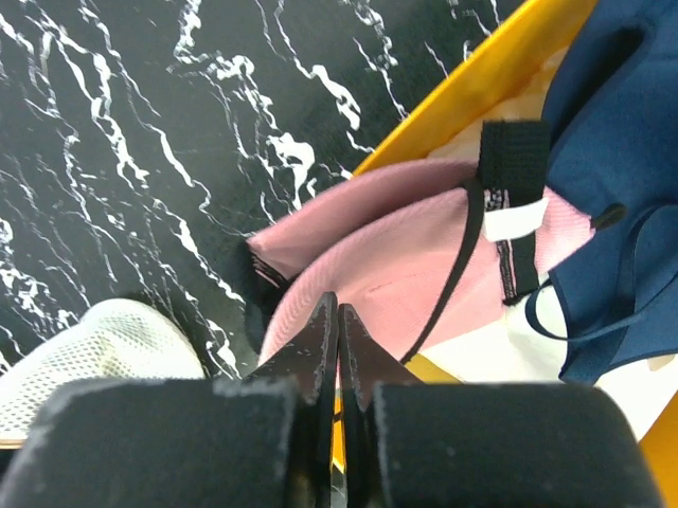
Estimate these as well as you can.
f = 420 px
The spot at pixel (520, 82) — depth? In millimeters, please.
223 millimeters
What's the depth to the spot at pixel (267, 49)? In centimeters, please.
30.0 centimeters
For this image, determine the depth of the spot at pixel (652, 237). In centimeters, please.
16.5 centimeters
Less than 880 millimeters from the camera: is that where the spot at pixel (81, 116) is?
Yes
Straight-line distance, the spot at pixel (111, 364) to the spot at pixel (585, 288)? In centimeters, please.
33.1 centimeters
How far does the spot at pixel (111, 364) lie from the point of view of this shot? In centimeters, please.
32.5 centimeters
